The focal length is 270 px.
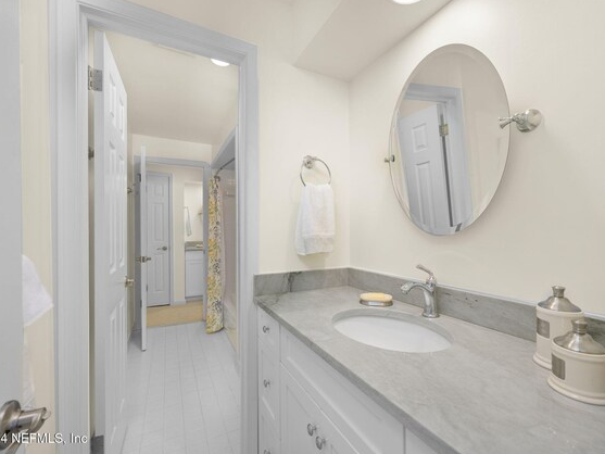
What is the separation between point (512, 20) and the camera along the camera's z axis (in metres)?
0.82

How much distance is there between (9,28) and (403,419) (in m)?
0.99

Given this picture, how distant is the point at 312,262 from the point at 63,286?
1036mm

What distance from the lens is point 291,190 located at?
1.44 metres

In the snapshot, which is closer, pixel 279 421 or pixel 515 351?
pixel 515 351

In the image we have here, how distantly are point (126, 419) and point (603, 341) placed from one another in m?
2.28

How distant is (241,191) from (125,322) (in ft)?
3.90

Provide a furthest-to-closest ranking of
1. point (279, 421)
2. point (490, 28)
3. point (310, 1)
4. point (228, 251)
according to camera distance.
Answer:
point (228, 251)
point (310, 1)
point (279, 421)
point (490, 28)

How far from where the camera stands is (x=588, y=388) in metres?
0.48

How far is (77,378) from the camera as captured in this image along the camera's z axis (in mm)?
1081

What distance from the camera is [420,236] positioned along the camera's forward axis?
1.14m

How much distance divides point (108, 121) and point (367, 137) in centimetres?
125

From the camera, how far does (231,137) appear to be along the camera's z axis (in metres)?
2.42

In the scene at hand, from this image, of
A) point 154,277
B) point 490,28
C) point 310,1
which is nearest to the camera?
point 490,28

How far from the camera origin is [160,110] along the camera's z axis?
2.76m

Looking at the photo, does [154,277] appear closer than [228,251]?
No

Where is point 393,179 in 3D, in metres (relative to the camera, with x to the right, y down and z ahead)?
(0.43, -0.22, 1.26)

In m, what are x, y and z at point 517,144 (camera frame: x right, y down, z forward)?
(0.67, -0.25, 0.81)

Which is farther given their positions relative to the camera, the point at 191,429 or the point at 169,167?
the point at 169,167

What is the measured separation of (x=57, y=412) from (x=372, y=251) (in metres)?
1.44

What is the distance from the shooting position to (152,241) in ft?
13.7

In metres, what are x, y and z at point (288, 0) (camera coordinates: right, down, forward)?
(-0.07, -1.20, 1.44)

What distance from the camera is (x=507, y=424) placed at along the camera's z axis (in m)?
0.43
